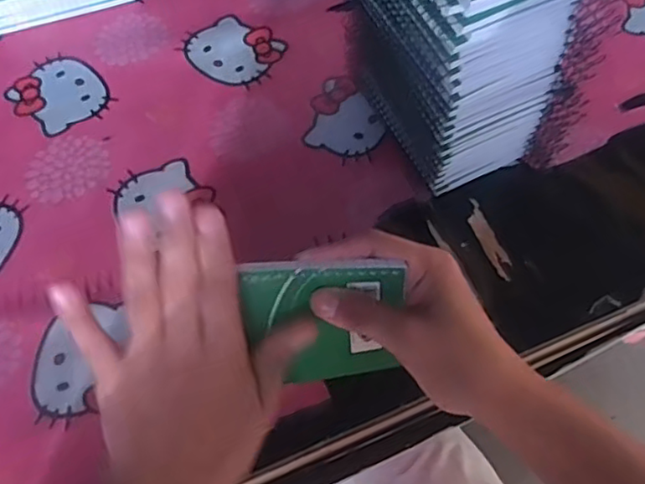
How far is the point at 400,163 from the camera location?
52.4 centimetres

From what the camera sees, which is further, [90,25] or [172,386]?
[90,25]

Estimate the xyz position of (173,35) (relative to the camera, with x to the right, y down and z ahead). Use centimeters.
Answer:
(-13.9, -19.5, 60.4)

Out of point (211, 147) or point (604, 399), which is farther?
point (604, 399)

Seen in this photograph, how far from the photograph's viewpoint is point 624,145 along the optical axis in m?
0.512

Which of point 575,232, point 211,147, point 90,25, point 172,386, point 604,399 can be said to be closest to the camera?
point 172,386

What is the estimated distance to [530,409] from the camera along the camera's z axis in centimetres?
35.5

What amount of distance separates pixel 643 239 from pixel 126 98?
448mm

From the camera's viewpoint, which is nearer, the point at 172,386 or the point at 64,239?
the point at 172,386

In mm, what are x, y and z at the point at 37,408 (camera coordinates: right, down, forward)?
(-191, 111, 458)

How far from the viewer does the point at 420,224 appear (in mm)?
503

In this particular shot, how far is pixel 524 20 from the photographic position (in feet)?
1.178

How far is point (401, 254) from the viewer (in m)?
0.356

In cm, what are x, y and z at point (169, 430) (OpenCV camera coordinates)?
(-7.9, 9.7, 34.9)

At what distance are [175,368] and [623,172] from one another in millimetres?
377

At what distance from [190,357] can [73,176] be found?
261mm

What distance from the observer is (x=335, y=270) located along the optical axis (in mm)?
358

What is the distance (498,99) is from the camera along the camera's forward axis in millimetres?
413

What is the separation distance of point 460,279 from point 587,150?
24.3cm

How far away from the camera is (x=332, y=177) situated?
52.8 centimetres

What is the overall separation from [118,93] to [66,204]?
0.115 meters

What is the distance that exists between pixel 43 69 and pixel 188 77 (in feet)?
0.445

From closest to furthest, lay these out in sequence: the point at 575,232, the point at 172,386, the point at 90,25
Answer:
the point at 172,386, the point at 575,232, the point at 90,25
